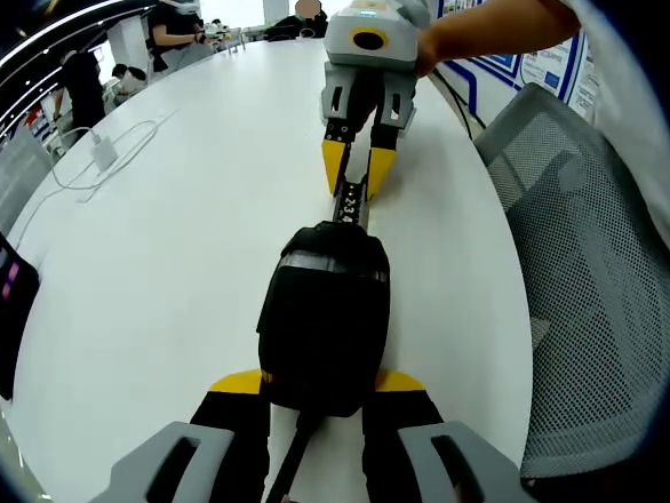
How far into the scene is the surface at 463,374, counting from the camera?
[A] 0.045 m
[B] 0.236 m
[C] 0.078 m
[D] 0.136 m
[D] 0.136 m
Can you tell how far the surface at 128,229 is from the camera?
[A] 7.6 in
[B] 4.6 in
[A] 7.6 in
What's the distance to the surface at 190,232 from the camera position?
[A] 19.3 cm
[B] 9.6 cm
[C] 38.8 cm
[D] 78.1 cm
[A] 19.3 cm
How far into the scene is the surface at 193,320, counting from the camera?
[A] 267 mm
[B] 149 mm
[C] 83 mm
[B] 149 mm
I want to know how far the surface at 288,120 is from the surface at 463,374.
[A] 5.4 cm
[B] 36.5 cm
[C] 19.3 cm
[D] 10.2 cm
[B] 36.5 cm
